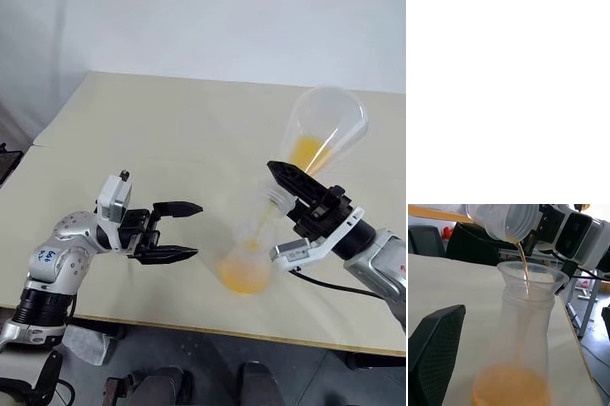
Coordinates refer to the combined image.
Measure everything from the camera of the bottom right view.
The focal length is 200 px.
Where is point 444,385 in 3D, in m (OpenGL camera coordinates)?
(-0.023, -0.029, -0.076)

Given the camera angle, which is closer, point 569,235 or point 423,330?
point 423,330

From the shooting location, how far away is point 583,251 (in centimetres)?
21.9

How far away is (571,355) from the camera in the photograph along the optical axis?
354 mm

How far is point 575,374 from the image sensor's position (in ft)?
1.009

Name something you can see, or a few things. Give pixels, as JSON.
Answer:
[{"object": "funnel", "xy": [531, 279]}]

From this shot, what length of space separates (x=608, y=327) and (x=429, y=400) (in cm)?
8.0

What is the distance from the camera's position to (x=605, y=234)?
0.214m

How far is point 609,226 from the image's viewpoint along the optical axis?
212 mm

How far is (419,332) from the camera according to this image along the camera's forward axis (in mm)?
68

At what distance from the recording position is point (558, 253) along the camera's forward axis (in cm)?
23.5

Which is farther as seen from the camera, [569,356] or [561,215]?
[569,356]

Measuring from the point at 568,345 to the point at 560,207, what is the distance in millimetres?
252

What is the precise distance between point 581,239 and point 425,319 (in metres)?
0.190

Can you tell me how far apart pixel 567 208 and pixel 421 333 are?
21.0 centimetres

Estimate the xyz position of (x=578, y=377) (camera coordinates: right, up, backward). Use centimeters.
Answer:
(10.4, -10.9, -30.1)

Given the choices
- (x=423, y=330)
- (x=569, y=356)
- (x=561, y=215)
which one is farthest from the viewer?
(x=569, y=356)

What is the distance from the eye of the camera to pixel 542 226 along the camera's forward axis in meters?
0.200
